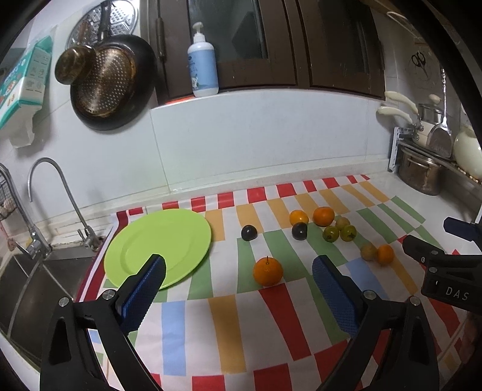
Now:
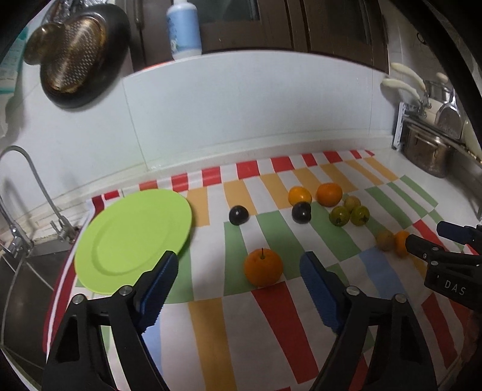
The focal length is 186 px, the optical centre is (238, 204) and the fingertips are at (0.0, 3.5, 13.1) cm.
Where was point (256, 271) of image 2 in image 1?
[262, 274]
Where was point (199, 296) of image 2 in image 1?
[217, 293]
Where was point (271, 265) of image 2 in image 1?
[274, 270]
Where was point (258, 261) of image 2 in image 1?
[264, 267]
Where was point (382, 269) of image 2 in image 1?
[364, 275]
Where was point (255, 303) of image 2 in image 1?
[261, 298]
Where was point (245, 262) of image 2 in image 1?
[254, 267]
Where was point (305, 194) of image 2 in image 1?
[303, 216]
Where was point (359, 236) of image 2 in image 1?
[347, 250]
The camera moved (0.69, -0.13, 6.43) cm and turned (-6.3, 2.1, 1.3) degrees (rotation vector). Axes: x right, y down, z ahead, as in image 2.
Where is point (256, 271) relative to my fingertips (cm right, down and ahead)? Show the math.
Match in image 1: (262, 274)
Lens distortion: too large to triangulate
Depth ≈ 16.8 cm
Right of the camera ≈ 1.7 cm
Down from the camera ≈ 6.4 cm
Offset = (right, down, depth) − fingertips = (1.7, 6.4, 16.8) − (0.0, 3.5, 13.1) = (1.7, 2.9, 3.7) cm
If I closed now, would that point be between the fingertips? no
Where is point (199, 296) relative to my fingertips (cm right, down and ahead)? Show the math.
Match in image 1: (217, 293)
Lens distortion: noticeable, but triangulation still works here
With the camera's turn undone = (217, 293) rotated by (6.3, -2.1, -1.3) degrees = (213, 270)
Shift in y = 270 − 296 = -26 px
Pixels from centre = 270 − 204 = 66 px
Depth = (focal length × move down − pixels from centre × move ahead) / shift = (186 × (-0.13) − 66 × 6.43) / (-26) = (-24.18 − 424.38) / (-26) = -448.56 / (-26) = 17.3 cm
Right of the camera ≈ -4.1 cm
Down from the camera ≈ 9.7 cm
Offset = (right, down, depth) − fingertips = (-4.1, 9.7, 17.3) − (0.0, 3.5, 13.1) = (-4.1, 6.2, 4.2) cm
If I closed now, would that point be between the fingertips? no
